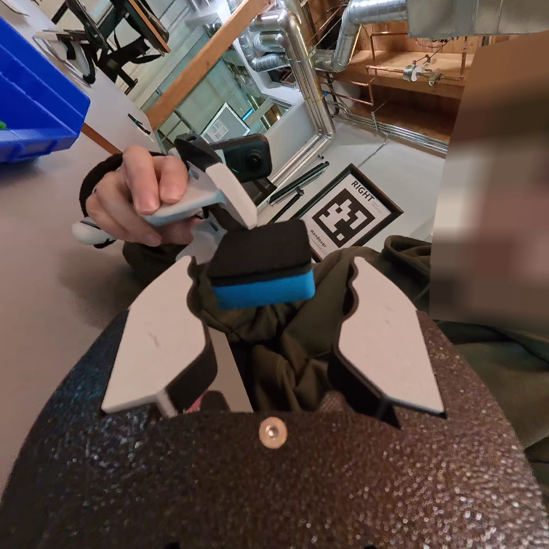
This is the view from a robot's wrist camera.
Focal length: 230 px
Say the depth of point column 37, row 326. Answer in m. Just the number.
0.172

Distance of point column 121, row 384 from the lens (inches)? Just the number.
2.4

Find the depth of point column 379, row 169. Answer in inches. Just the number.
126.2

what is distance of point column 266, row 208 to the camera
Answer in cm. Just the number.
381.1

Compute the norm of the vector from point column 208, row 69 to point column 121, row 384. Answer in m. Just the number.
4.252

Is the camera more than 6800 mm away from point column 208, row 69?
Nope.

